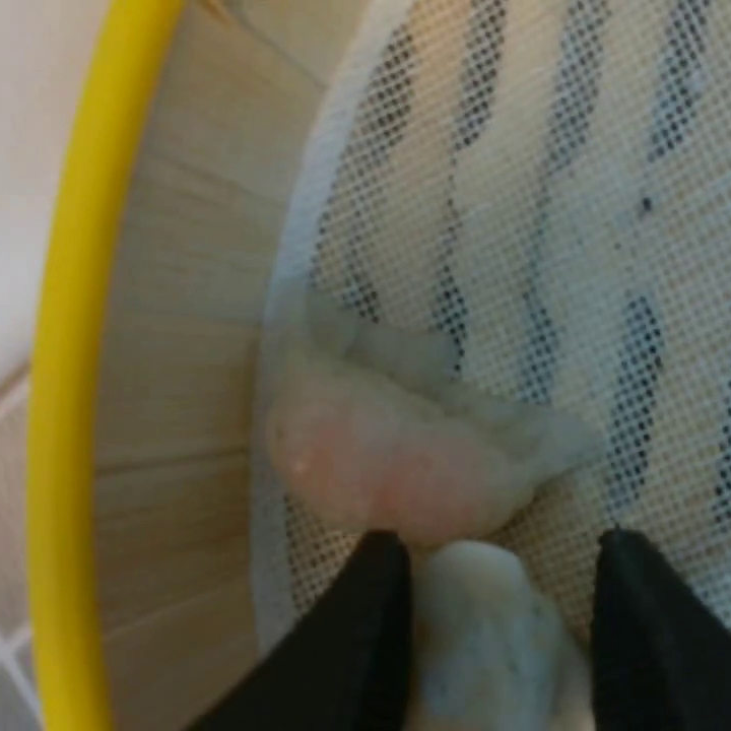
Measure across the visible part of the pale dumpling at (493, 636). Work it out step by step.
Physical size ≈ 1.9 cm
Endpoints: (415, 636), (573, 636)
Size in pixels = 573 - 415 = 158 px
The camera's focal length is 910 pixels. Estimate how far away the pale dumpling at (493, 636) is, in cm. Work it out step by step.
Distance from the camera = focal length · physical size / size in pixels = 910 · 1.9 / 158 = 10.9 cm
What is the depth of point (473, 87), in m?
0.12
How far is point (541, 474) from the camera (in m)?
0.11
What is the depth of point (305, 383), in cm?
11.7
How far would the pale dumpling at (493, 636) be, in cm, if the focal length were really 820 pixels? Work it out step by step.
Distance from the camera = focal length · physical size / size in pixels = 820 · 1.9 / 158 = 9.9 cm
